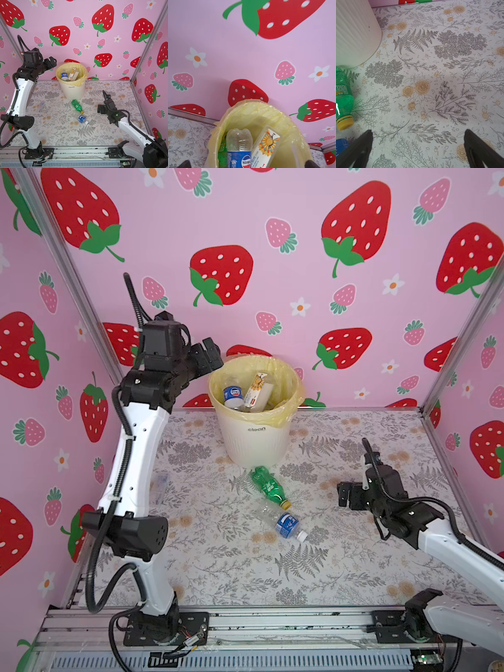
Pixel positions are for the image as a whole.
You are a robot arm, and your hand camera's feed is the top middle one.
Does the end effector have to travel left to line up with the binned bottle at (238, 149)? yes
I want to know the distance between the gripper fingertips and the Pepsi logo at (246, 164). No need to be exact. 17 cm in a straight line.
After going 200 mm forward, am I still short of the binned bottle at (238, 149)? no
